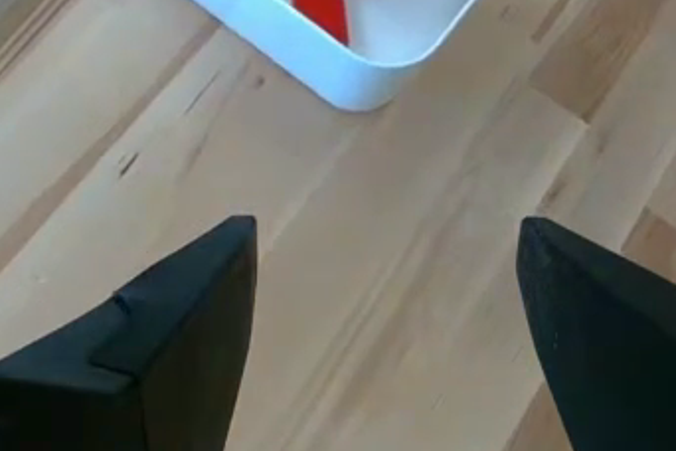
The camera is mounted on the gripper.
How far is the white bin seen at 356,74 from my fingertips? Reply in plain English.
The white bin seen at 356,74 is located 0.153 m from the end effector's fingertips.

